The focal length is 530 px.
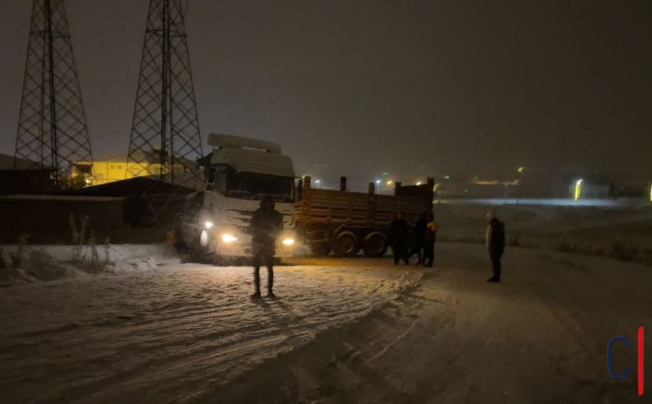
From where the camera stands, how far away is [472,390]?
5387 mm

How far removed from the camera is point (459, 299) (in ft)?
34.8

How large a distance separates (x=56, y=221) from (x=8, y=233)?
1496mm

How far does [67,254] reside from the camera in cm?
1235

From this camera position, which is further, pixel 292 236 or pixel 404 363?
pixel 292 236

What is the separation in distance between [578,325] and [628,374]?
2.47 metres

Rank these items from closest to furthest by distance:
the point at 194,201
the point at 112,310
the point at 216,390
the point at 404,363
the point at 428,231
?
the point at 216,390
the point at 404,363
the point at 112,310
the point at 428,231
the point at 194,201

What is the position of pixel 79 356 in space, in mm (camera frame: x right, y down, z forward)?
(-2610, 1637, 5578)

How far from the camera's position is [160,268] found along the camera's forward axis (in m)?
13.2

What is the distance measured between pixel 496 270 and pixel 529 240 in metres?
17.3

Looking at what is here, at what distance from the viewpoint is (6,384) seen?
4.69 m

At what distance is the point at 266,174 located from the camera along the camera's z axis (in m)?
16.5

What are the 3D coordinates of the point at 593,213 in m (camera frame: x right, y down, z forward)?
(23.44, 0.97, 46.19)

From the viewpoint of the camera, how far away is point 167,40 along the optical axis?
29.2 meters

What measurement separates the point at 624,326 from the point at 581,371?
315cm

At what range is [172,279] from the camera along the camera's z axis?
1125cm

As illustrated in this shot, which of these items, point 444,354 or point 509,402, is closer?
point 509,402

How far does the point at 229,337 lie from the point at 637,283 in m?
12.4

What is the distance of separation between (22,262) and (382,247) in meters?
13.4

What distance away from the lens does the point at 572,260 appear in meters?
20.5

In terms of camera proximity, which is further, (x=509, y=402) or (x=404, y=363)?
(x=404, y=363)

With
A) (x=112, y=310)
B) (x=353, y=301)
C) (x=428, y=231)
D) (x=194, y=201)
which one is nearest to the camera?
(x=112, y=310)

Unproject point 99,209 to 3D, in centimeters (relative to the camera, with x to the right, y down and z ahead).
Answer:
(-820, 26, 1909)
